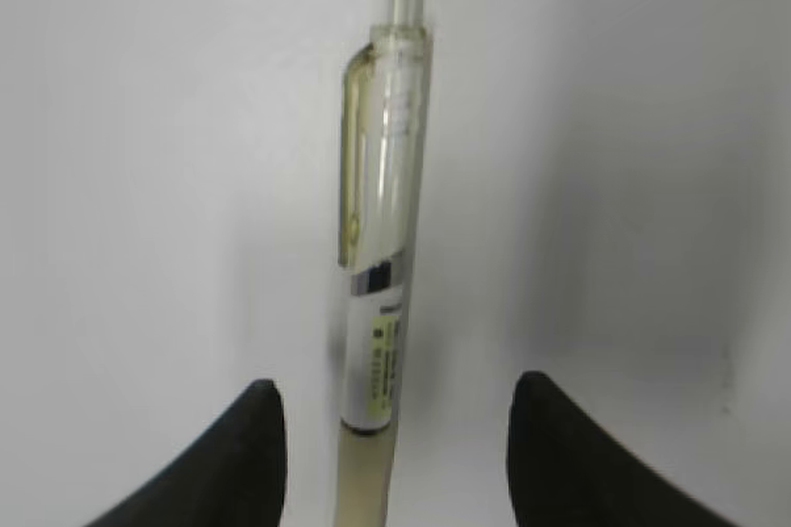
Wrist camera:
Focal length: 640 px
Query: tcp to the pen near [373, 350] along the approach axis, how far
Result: Roughly 2.0cm
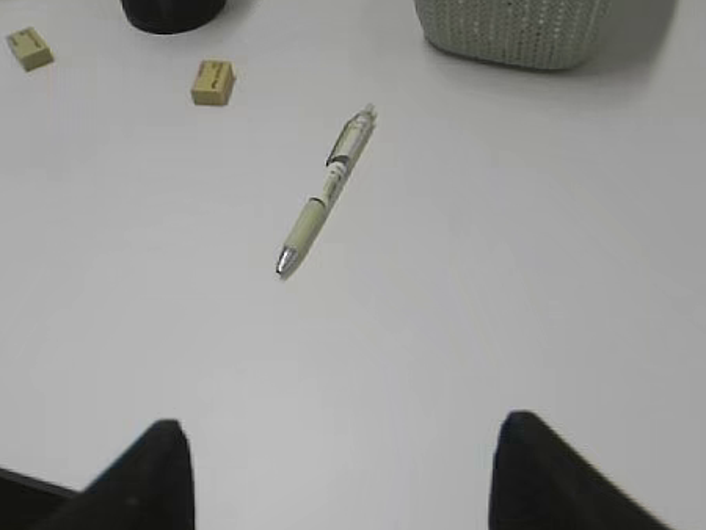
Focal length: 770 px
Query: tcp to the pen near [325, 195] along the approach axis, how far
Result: Roughly 33.9cm
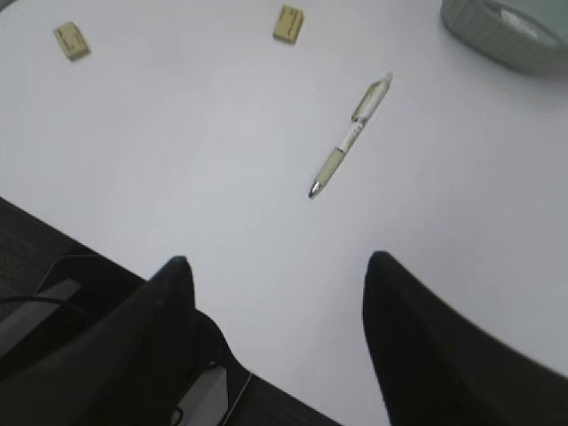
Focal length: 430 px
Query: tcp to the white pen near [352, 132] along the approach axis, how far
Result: Roughly 29.5cm
